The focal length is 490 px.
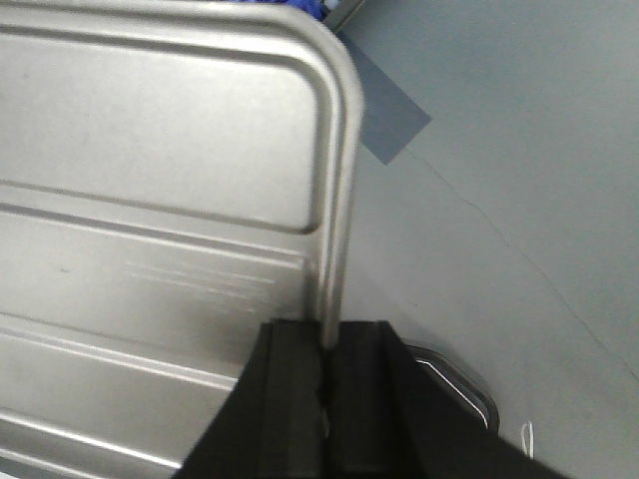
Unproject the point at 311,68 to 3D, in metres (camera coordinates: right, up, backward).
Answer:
(-0.002, 0.031, -0.100)

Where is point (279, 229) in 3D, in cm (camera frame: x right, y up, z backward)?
(-0.9, -0.2, -11.6)

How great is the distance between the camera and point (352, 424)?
81mm

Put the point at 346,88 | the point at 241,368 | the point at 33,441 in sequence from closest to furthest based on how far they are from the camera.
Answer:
the point at 346,88, the point at 241,368, the point at 33,441

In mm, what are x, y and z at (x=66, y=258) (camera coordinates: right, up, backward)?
(-58, -9, -114)

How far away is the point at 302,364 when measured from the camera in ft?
0.303

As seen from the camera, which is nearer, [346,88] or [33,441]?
[346,88]

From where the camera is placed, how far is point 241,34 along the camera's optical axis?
9.9 cm

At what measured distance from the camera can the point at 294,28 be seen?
0.095 metres

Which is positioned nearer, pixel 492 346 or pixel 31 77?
pixel 31 77

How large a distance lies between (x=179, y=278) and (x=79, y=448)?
0.312 ft

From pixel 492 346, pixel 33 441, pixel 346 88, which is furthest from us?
pixel 492 346

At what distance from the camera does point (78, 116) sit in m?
0.116

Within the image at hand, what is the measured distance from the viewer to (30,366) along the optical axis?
5.79 inches

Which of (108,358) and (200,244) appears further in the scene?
(108,358)

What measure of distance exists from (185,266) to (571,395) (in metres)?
1.009

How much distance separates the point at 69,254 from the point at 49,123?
3.0 cm

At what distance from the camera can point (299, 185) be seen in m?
0.112

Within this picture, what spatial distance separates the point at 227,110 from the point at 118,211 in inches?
1.23

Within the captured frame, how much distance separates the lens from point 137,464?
162 millimetres

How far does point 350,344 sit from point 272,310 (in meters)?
0.019

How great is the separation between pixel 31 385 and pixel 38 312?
3.5cm

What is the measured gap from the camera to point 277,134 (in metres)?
0.108
